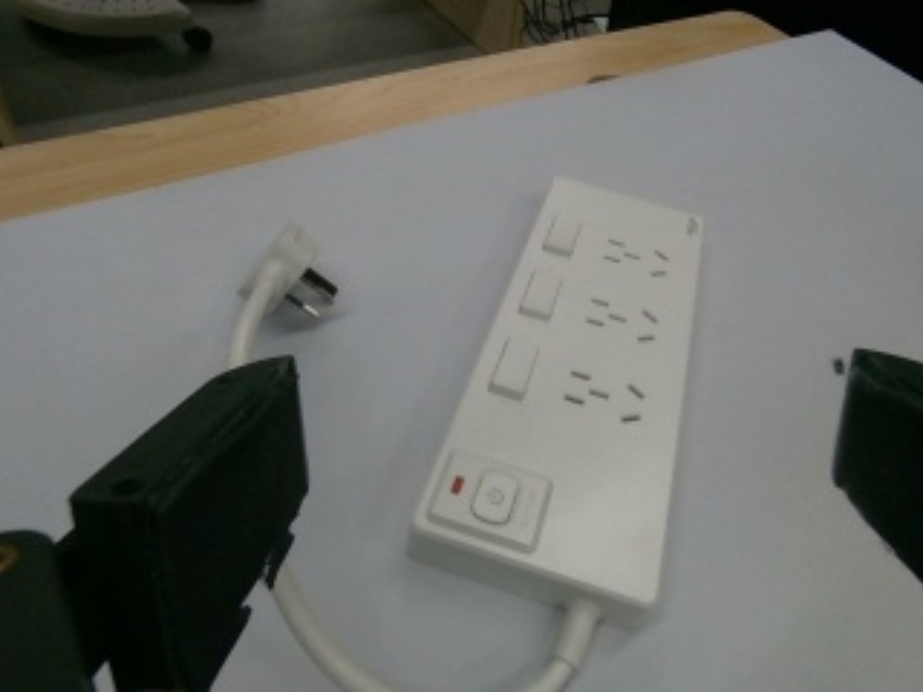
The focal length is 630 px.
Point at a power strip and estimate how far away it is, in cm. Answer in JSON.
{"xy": [543, 506], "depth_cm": 21.7}
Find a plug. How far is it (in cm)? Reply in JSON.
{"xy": [304, 286], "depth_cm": 27.9}
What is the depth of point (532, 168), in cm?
38.8
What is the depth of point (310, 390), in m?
0.265
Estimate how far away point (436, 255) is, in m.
0.327
